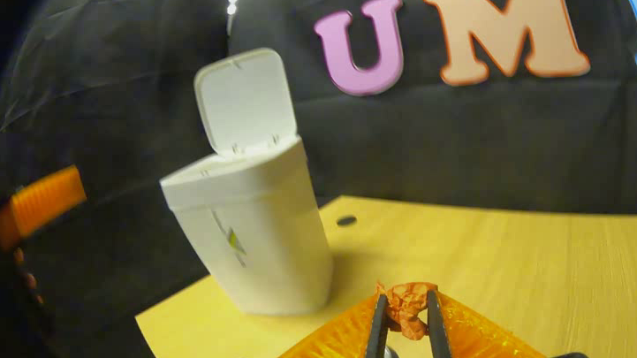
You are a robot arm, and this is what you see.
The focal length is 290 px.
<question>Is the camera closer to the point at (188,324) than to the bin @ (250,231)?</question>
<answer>no</answer>
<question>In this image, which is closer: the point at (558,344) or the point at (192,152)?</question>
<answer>the point at (558,344)</answer>
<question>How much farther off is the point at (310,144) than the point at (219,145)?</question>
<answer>approximately 0.451 m</answer>
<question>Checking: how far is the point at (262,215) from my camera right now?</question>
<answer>approximately 0.378 m</answer>
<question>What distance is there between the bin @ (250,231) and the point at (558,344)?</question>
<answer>approximately 0.451 m</answer>
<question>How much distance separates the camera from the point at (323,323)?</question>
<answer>approximately 0.424 m</answer>
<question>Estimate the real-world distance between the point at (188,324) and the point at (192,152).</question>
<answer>approximately 0.686 m</answer>
